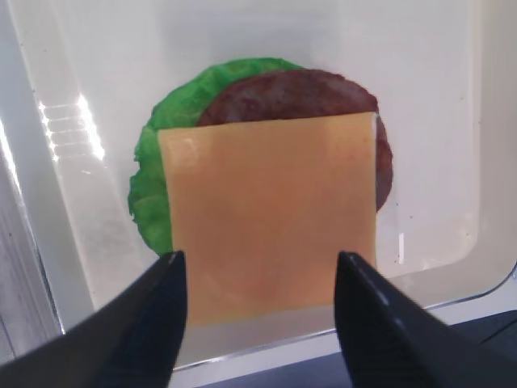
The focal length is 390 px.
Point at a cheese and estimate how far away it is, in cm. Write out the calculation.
Position in the image: (270, 197)
Opposite edges: (172, 228), (375, 209)
Apparent size = sqrt((375 - 172)**2 + (228 - 209)**2) = 204 px
True size ~ 8.4 cm
Depth = focal length * true size / apparent size = 390 * 8.4 / 204 = 16.1 cm
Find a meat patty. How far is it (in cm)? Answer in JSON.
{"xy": [302, 93], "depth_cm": 16.4}
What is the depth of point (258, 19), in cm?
19.3
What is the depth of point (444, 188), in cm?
23.3
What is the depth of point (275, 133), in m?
0.157
